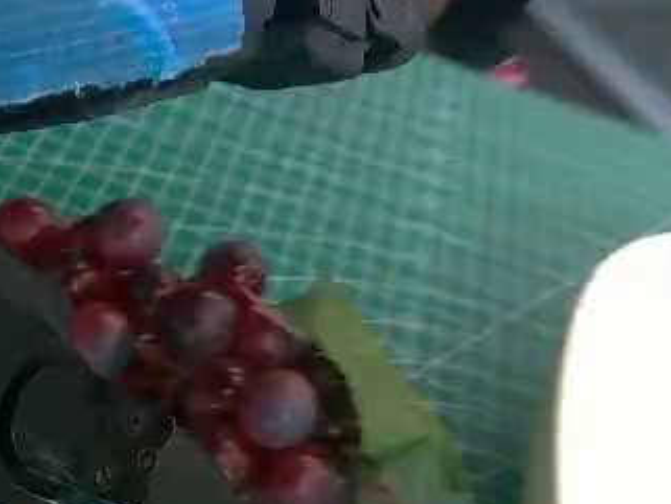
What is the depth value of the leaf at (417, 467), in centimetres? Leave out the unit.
19.6
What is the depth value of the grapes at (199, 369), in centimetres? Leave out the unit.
19.4
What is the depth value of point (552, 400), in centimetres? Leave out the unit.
21.0
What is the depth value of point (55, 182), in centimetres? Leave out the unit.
28.2
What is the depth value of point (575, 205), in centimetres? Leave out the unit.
36.8
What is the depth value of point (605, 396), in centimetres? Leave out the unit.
26.7
